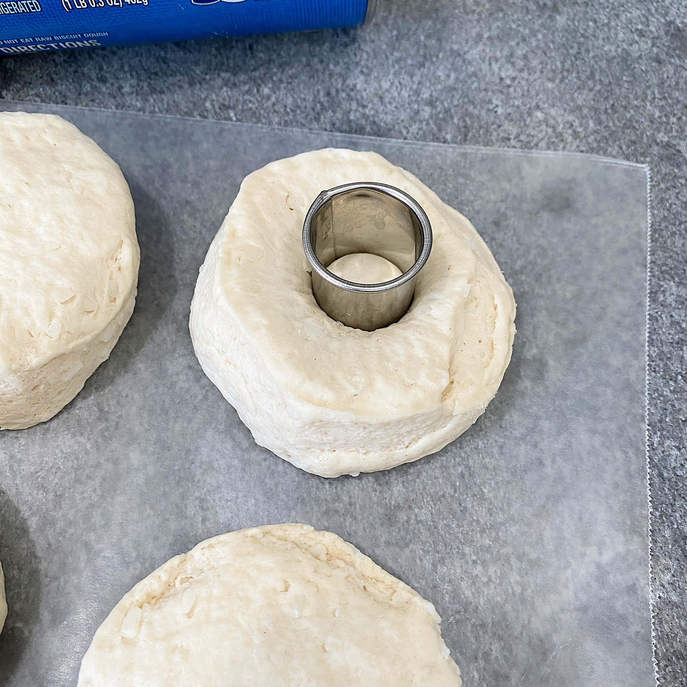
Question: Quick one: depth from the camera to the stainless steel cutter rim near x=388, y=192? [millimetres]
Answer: 195

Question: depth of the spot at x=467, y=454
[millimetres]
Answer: 220

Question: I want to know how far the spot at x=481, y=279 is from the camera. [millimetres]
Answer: 208

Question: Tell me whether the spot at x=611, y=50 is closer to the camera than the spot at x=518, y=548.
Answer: no

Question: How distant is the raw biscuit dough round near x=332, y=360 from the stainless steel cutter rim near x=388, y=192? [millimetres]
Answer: 39

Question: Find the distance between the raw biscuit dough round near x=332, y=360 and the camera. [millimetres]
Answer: 193

